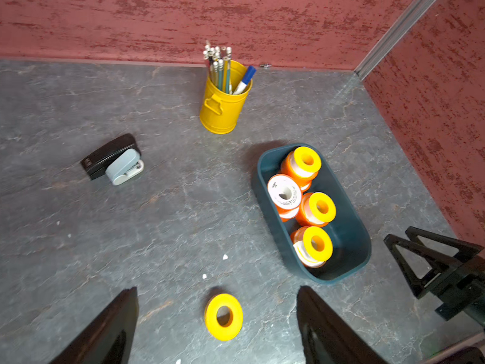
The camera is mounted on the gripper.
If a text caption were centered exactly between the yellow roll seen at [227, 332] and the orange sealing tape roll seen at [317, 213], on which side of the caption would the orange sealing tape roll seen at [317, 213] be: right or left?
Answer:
right
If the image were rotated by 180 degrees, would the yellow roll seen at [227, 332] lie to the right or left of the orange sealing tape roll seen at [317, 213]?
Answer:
right
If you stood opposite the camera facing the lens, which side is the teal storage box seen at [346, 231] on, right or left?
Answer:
left
